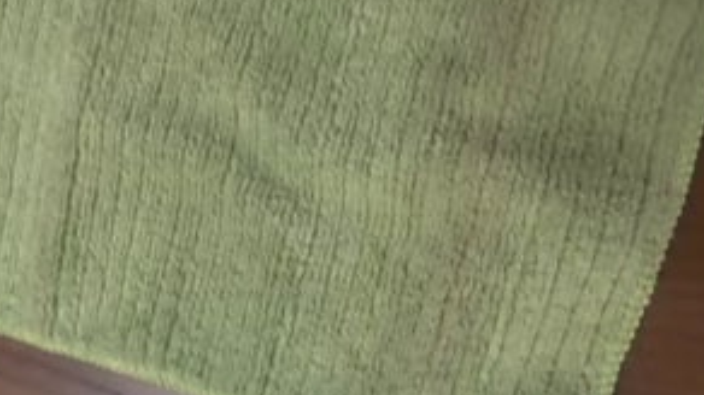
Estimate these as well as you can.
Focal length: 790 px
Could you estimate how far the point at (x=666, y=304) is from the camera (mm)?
Around 217mm.
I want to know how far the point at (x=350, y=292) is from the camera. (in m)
0.235m, roughly.
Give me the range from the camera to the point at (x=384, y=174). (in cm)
About 23.3cm.
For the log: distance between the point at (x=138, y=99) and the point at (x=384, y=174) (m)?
roughly 0.084m
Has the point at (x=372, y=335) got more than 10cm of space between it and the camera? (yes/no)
yes
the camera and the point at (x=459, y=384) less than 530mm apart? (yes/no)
yes
